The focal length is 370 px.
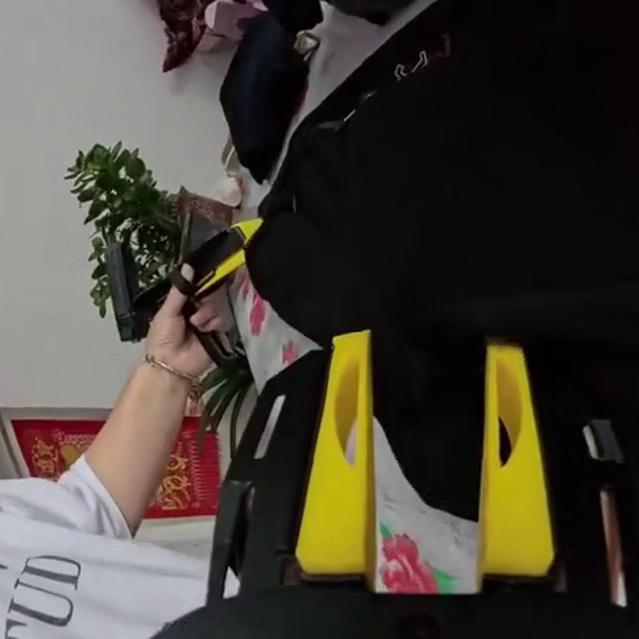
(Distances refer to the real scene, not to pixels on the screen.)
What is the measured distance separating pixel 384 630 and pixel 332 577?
1.8cm

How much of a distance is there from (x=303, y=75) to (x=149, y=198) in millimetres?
409

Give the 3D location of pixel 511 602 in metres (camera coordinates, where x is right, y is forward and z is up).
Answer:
(0.026, 0.039, -0.042)

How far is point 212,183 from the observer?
116.1cm

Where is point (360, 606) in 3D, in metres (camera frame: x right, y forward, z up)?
(0.004, 0.044, -0.042)

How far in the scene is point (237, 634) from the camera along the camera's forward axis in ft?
0.144

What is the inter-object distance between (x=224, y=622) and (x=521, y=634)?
45 millimetres

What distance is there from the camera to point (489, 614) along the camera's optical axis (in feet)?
0.126

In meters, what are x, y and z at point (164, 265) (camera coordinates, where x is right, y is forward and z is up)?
(-0.358, 0.826, 0.123)

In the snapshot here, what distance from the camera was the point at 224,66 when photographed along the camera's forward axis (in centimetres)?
101.2

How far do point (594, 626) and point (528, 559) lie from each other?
0.019 metres

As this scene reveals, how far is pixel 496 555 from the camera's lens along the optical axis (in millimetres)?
52

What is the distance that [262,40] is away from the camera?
1.952 feet

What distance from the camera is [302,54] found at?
1.879ft

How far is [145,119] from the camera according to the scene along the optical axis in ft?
3.350

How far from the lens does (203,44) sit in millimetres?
904
